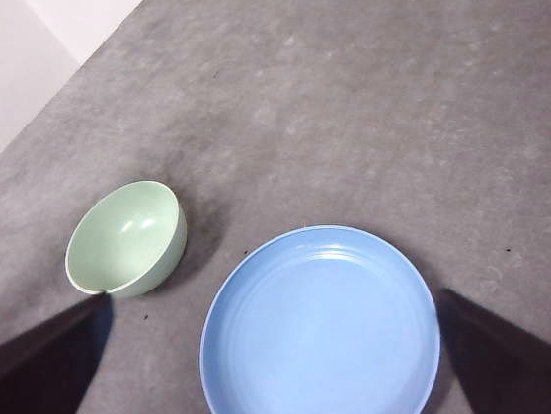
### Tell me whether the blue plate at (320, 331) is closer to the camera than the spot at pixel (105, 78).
Yes

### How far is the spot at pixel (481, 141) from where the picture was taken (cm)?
That's 43.8 centimeters.

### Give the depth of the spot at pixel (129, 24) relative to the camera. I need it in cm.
About 87.8 centimeters from the camera.

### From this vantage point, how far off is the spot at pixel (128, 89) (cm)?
The camera is 73.8 centimeters from the spot at pixel (128, 89).

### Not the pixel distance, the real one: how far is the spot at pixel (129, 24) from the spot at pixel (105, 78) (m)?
About 0.163 meters apart.

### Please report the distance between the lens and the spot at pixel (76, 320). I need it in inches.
4.1 inches.

